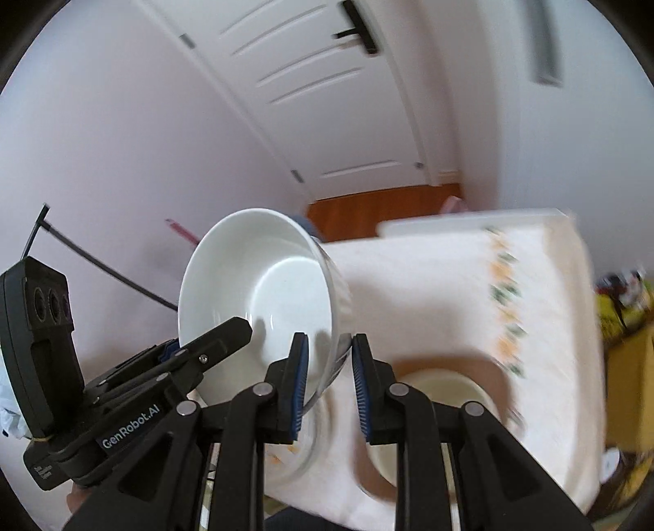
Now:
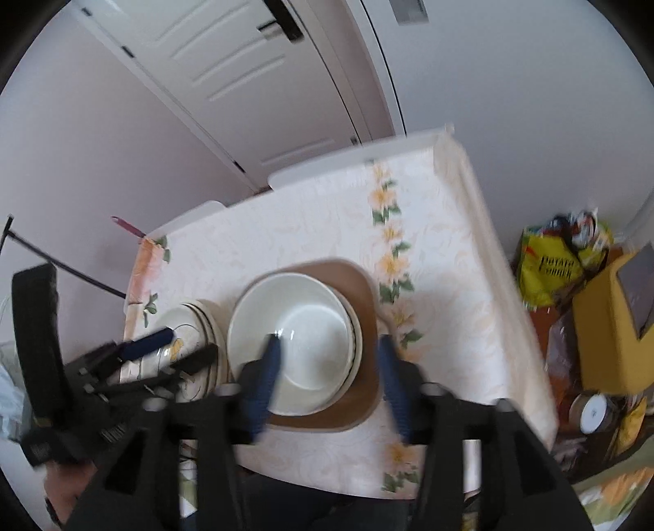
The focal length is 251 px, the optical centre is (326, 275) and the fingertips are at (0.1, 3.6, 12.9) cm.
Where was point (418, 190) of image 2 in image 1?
[534, 272]
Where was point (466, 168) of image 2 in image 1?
[584, 262]
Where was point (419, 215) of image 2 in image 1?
[533, 298]
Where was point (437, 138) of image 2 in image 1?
[559, 223]
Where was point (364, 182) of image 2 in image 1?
[482, 251]
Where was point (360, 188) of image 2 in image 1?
[477, 256]
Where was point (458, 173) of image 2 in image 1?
[573, 263]
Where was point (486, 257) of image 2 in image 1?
[584, 351]
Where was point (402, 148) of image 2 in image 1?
[521, 222]
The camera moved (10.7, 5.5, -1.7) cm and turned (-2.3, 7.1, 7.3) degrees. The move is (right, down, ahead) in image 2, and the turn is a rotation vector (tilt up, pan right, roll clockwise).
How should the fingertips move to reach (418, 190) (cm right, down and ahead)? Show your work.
Same point in image 1: (534, 272)
Lens distortion: too large to triangulate
Depth by eye ≈ 26.7 cm
Right of the camera ≈ 10.7 cm
Down from the camera ≈ -9.9 cm
From the fingertips = (right, down, depth) - fingertips = (10.7, -9.9, 26.7) - (0.1, 3.6, 12.9) = (10.6, -13.5, 13.8) cm
Between the fingers? no
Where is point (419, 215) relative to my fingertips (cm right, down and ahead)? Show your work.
Same point in image 1: (533, 298)
Lens distortion: too large to triangulate
Depth by eye ≈ 25.8 cm
Right of the camera ≈ 10.3 cm
Down from the camera ≈ -6.6 cm
From the fingertips = (right, down, depth) - fingertips = (10.3, -6.6, 25.8) - (0.1, 3.6, 12.9) = (10.2, -10.2, 12.9) cm
Between the fingers? no
